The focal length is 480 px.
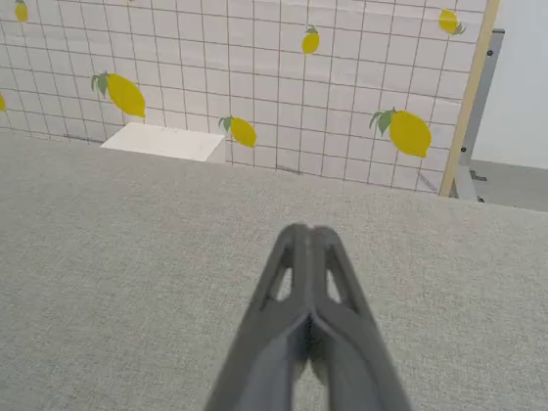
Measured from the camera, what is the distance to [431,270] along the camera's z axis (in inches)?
13.09

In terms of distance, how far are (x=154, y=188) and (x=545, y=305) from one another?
309 mm

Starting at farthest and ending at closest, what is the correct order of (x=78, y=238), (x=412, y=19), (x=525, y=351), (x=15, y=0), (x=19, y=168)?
(x=15, y=0) → (x=412, y=19) → (x=19, y=168) → (x=78, y=238) → (x=525, y=351)

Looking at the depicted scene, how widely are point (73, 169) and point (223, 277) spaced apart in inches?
8.14

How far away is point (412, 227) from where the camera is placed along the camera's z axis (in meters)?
0.38

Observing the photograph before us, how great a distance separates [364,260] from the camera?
0.34m

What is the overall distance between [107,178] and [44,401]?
0.735ft

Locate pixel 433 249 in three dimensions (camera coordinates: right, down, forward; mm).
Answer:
(118, 32, 354)

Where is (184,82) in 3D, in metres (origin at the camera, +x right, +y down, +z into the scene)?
(-0.178, -0.245, 0.962)

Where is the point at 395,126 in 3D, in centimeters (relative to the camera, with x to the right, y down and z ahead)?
(23.0, -14.8, 89.7)

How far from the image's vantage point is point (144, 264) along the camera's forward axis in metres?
0.33

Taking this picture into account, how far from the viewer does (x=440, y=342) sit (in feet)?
0.91

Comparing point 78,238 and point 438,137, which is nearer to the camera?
point 78,238

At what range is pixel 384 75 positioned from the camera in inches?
33.48

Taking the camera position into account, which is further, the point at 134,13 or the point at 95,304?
the point at 134,13

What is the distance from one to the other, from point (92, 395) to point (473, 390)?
0.20 meters

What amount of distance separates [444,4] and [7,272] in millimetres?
733

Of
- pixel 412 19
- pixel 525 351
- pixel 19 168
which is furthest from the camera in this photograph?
pixel 412 19

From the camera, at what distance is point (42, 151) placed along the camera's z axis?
0.47 meters

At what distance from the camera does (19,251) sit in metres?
0.34

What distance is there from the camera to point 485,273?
33.2cm

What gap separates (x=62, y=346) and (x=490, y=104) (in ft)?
3.23

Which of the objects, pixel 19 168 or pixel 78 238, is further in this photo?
pixel 19 168
